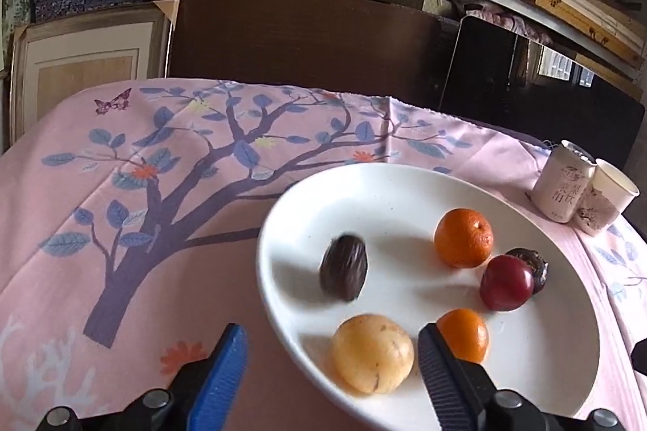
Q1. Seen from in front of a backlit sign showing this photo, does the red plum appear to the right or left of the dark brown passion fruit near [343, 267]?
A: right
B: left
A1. A: right

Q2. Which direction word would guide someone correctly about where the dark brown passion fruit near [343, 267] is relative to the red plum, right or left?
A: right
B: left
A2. B: left

